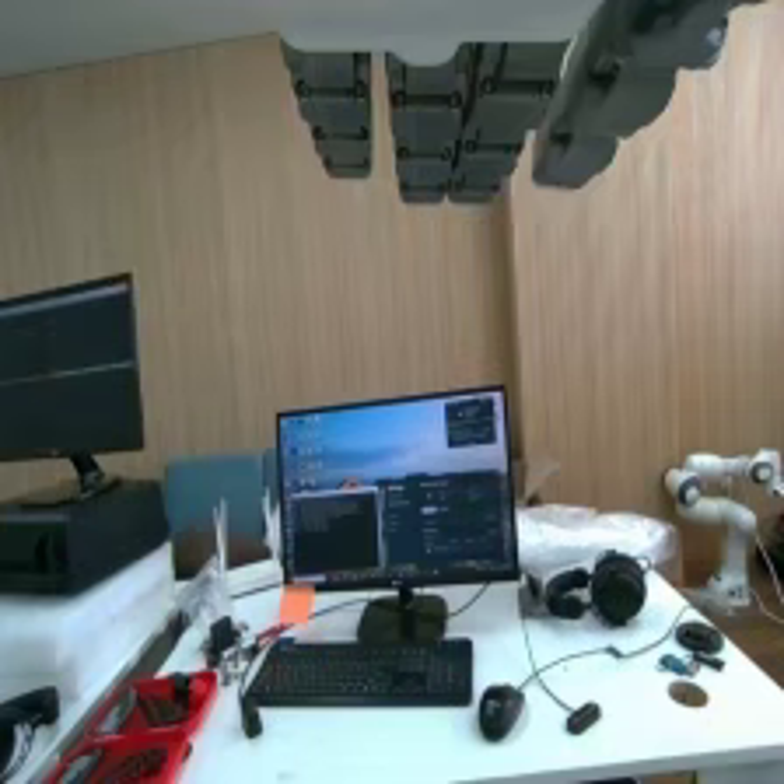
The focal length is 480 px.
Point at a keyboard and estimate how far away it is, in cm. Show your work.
Position in the image: (309, 673)
Opposite edges: (260, 672), (470, 672)
Apparent size = 470 - 260 = 210 px
Actual size ~ 42.7 cm
Distance from the camera = focal length * actual size / apparent size = 480 * 42.7 / 210 = 97.6 cm
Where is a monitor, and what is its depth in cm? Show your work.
Position in the image: (407, 495)
Opposite edges: (283, 509), (513, 490)
Apparent size = sqrt((513 - 283)**2 + (509 - 490)**2) = 231 px
Actual size ~ 53.1 cm
Distance from the camera = focal length * actual size / apparent size = 480 * 53.1 / 231 = 110.3 cm
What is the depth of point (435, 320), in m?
2.75
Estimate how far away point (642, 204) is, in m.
2.47
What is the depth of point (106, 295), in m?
1.16
